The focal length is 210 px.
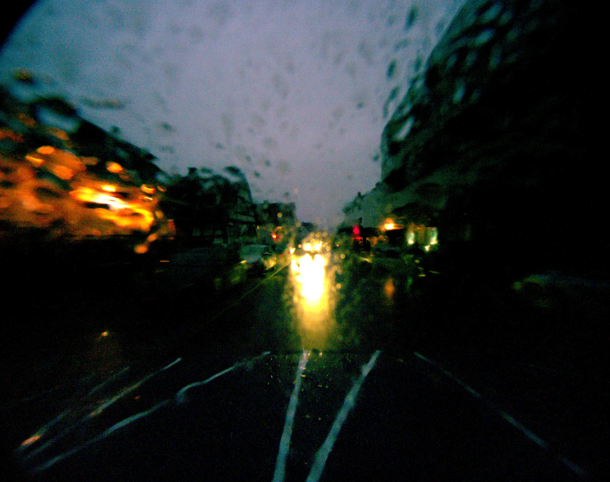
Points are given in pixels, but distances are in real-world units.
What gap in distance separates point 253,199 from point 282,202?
32095mm

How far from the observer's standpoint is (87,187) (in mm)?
8261

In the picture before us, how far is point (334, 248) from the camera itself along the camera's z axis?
169ft

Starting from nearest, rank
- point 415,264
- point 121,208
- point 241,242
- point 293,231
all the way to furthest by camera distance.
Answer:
1. point 121,208
2. point 415,264
3. point 241,242
4. point 293,231

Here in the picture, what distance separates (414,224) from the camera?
55.2 feet

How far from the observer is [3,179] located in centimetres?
637

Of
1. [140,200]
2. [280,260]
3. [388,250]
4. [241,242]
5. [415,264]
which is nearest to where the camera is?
[140,200]

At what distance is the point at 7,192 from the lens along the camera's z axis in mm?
6452

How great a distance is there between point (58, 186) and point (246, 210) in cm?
1598

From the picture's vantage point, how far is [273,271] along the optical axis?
1253 cm

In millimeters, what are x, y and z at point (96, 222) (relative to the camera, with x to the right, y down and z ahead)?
(-8834, -857, 9019)

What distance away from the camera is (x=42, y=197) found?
23.8 ft

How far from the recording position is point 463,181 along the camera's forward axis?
8830mm

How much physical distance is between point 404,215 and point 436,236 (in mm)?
2450

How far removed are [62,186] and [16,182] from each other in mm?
1212

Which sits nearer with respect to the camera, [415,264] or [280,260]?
[415,264]

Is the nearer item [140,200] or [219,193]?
[140,200]

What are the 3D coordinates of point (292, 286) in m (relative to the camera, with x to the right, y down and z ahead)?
(-0.53, 1.64, 8.23)

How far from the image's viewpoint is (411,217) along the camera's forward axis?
1624 centimetres

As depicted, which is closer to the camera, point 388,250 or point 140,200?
point 140,200

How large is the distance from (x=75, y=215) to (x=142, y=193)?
2.50 m

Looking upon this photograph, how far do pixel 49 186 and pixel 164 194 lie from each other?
13.7 feet

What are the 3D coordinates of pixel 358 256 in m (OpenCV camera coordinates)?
(5.72, 1.44, 23.52)
